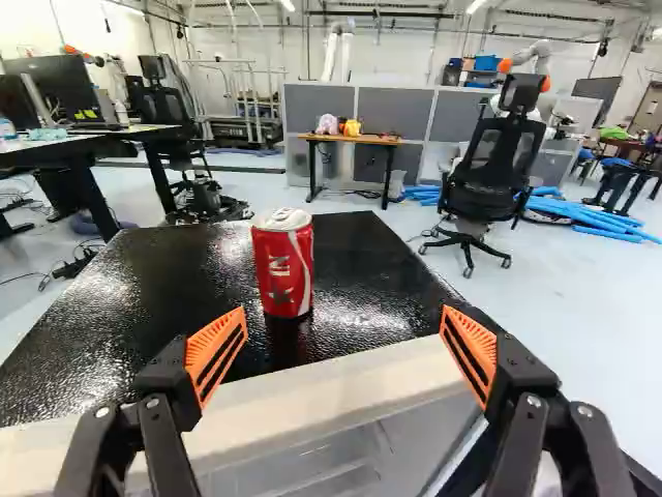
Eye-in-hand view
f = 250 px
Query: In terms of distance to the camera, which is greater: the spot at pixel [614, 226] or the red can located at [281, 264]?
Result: spot at pixel [614, 226]
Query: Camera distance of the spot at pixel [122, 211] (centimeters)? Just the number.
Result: 248.1
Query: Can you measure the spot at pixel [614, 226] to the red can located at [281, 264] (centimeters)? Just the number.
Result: 353.7
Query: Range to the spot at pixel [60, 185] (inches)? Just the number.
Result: 90.0
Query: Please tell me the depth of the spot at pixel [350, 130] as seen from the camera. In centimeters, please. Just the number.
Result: 256.1
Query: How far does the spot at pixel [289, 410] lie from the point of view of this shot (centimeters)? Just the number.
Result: 19.0
